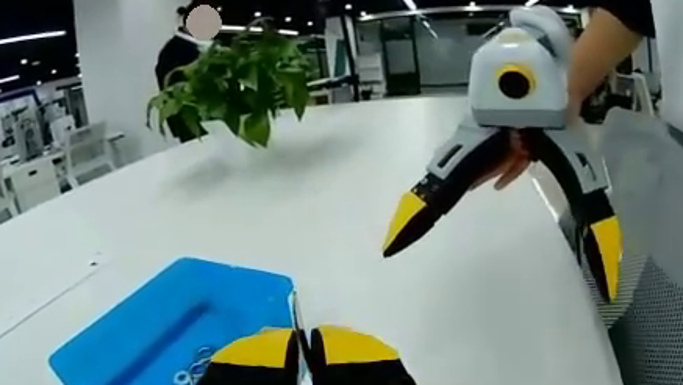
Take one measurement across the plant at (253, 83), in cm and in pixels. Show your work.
Actual span ≈ 30.7 cm
Edges: (190, 130), (299, 51)
Span in the image = √((299 − 190)² + (130 − 51)²) = 135 px
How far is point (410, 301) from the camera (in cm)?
26.4
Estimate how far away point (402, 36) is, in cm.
526.8
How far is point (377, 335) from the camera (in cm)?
23.3
